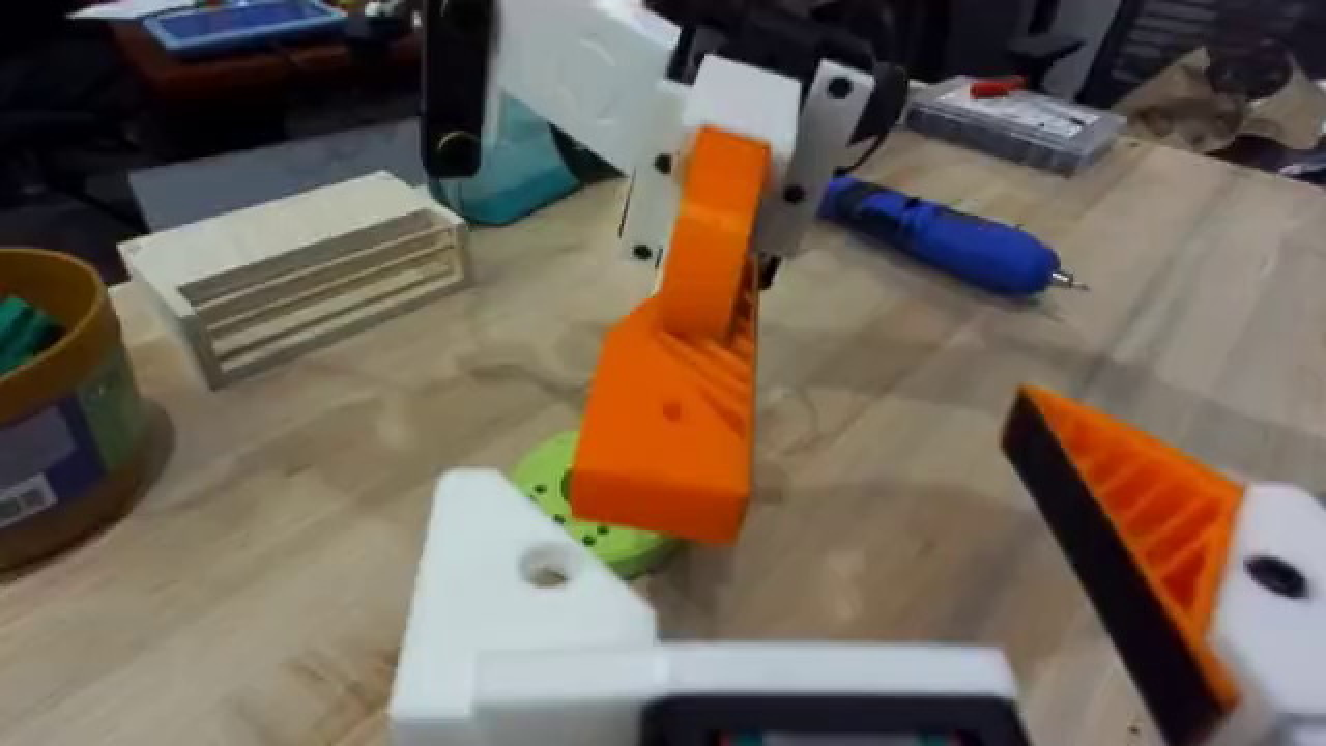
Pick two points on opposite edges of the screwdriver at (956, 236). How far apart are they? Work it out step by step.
Physical size ≈ 4.3 cm
Endpoints: (945, 270), (964, 215)
Apparent size = √((964 - 945)² + (270 - 215)²) = 58 px
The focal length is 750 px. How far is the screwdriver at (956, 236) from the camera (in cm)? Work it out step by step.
Depth = focal length × physical size / apparent size = 750 × 4.3 / 58 = 55.6 cm
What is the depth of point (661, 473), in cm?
15.7
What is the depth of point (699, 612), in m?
0.337
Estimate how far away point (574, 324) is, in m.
0.514
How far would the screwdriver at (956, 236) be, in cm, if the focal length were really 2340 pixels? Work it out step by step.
Depth = focal length × physical size / apparent size = 2340 × 4.3 / 58 = 173.5 cm
